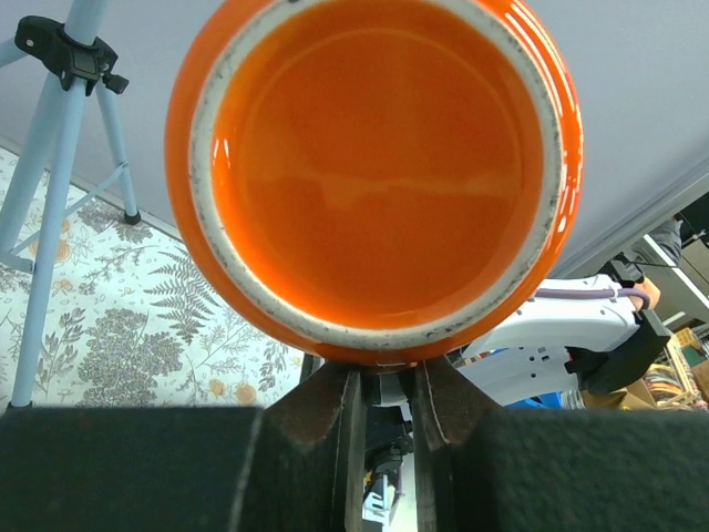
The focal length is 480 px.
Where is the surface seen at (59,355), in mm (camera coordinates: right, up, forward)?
(-301, -92, 515)

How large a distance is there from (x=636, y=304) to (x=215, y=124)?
46.0 centimetres

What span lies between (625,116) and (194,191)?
28.34 inches

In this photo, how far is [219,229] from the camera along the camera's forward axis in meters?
0.09

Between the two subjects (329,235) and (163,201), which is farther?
(163,201)

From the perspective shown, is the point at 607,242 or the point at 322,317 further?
the point at 607,242

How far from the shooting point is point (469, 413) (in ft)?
0.26

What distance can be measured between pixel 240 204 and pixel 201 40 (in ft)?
0.10

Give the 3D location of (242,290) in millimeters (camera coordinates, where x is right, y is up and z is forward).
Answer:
(-22, -5, 98)

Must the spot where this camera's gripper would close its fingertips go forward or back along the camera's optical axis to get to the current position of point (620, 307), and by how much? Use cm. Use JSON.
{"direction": "forward", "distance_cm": 27.2}

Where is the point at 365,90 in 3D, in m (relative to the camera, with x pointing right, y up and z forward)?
(0.002, 0.033, 0.090)

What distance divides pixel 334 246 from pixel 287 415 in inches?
1.39

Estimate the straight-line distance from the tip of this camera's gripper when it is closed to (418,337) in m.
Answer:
0.05

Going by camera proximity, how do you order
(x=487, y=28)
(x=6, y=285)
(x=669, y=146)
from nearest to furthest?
(x=487, y=28)
(x=6, y=285)
(x=669, y=146)

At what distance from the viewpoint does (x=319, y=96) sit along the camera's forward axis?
0.09m

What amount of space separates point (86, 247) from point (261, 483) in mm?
656

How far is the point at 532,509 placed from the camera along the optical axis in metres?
0.03

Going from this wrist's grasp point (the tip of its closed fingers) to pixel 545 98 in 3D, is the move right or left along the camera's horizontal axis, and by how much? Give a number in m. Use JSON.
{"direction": "right", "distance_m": 0.022}

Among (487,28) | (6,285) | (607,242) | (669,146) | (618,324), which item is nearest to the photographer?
(487,28)

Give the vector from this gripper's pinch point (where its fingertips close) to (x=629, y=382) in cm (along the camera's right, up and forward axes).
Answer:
(27.3, -10.1, 31.6)

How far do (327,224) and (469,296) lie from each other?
3.3 centimetres

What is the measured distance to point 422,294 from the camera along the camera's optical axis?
0.328 feet

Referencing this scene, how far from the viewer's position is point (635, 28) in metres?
0.57

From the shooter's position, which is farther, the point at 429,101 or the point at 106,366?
the point at 106,366

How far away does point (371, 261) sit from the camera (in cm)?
9.9

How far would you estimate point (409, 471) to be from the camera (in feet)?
2.29

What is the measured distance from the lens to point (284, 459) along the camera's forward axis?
0.147 ft
